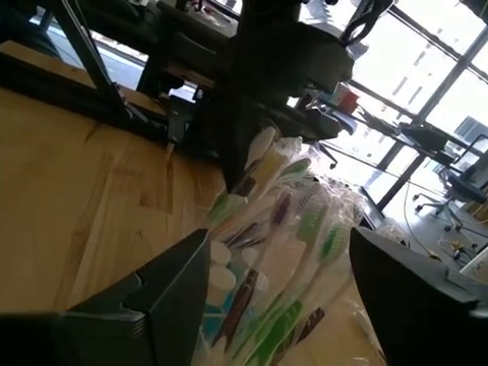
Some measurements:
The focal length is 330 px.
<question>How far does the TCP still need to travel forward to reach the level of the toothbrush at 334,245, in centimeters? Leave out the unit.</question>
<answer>8.8</answer>
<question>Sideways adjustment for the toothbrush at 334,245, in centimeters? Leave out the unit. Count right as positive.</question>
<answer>4.1</answer>
